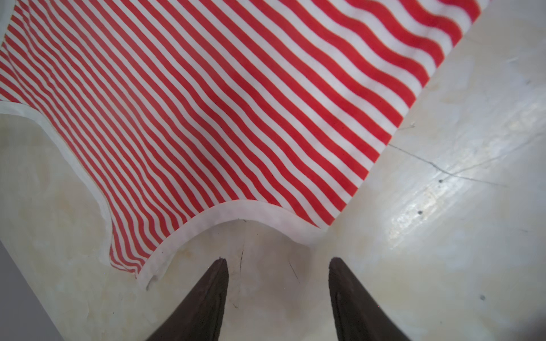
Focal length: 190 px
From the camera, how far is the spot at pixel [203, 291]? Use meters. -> 0.071
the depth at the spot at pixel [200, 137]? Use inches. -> 5.5
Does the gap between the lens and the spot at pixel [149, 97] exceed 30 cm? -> nope
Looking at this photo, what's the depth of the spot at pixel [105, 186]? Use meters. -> 0.184
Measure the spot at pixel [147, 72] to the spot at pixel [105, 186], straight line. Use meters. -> 0.114
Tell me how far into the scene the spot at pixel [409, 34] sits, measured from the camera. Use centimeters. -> 9.2
